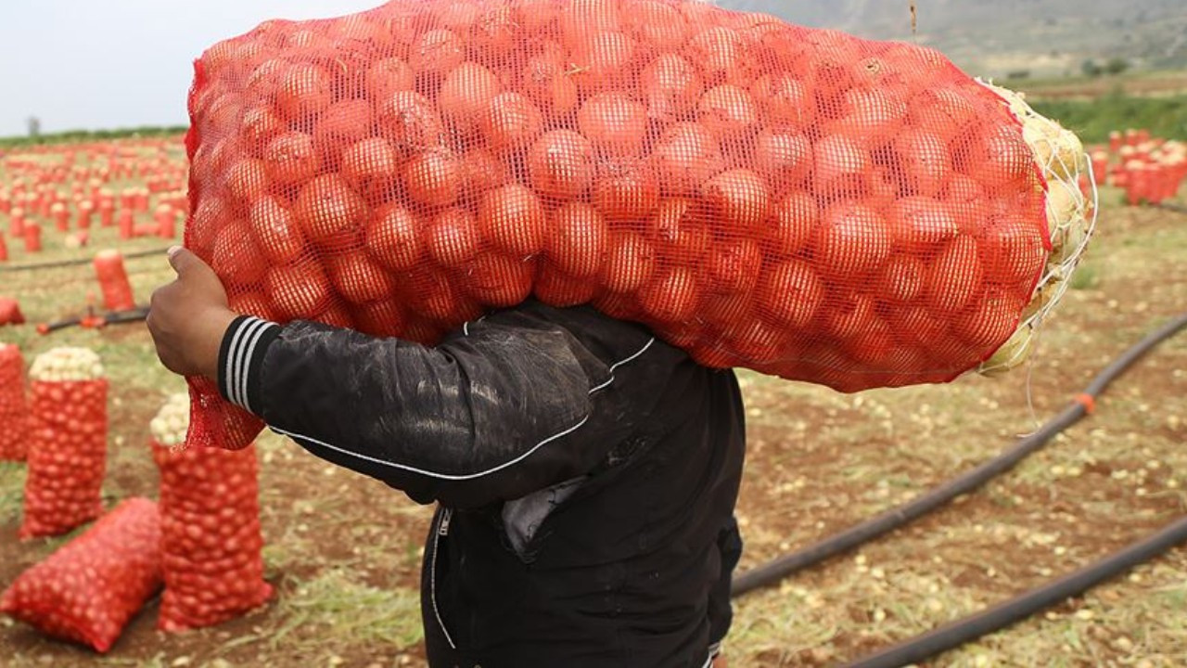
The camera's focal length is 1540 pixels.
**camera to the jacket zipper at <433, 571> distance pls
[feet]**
5.6 feet.

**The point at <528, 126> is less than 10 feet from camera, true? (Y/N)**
Y.

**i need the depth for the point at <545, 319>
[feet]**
4.9 feet.

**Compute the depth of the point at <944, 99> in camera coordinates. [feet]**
5.1 feet.

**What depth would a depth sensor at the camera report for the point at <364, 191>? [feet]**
4.8 feet.

